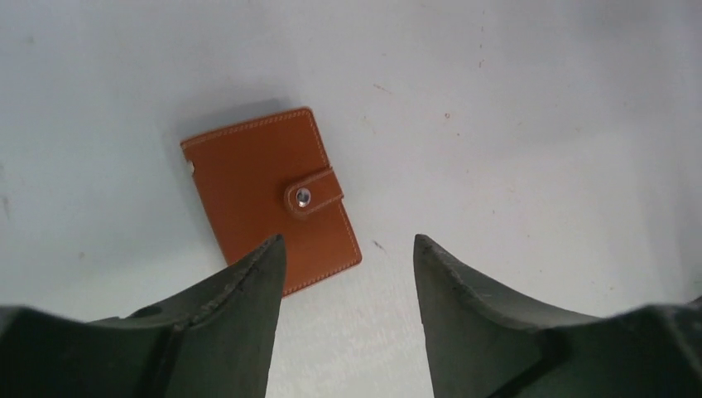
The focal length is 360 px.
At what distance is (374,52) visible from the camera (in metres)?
0.259

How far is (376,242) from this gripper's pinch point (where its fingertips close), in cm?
10.6

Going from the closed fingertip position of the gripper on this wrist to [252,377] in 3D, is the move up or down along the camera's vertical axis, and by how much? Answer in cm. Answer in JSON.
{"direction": "down", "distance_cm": 3.1}

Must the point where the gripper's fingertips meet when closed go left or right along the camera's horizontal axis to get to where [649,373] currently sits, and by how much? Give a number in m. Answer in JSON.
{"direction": "right", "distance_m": 0.031}

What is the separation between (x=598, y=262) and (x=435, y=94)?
0.225 metres

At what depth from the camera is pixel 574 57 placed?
331 millimetres

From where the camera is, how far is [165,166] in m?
0.208

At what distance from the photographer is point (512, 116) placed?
302 mm

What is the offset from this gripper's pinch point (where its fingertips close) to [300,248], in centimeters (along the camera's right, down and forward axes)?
(-2.9, 1.1, 6.3)

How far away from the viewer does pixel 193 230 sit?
21.2 cm

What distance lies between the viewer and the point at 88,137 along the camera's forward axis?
195 mm

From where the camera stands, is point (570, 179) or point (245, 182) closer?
point (245, 182)

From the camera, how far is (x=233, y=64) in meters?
0.224

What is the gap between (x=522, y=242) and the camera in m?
0.300

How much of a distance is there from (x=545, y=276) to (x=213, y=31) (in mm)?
319

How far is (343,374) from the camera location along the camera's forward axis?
0.790 feet

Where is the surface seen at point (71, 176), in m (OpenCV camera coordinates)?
(-0.153, -0.013, 0.192)

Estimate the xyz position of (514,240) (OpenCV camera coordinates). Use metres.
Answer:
(0.136, 0.033, 0.297)

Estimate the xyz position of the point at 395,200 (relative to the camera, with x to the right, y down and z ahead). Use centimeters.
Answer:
(3.1, 0.0, 26.0)

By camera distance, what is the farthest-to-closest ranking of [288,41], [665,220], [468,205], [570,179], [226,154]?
[665,220] → [570,179] → [468,205] → [288,41] → [226,154]

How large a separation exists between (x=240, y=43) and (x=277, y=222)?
0.387ft

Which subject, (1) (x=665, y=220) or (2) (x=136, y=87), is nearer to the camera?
(2) (x=136, y=87)

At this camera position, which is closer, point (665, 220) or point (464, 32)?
point (464, 32)

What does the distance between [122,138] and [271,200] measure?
92 mm

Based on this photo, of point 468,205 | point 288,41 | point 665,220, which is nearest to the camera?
point 288,41

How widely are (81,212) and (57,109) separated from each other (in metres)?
0.057

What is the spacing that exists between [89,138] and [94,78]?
0.034m
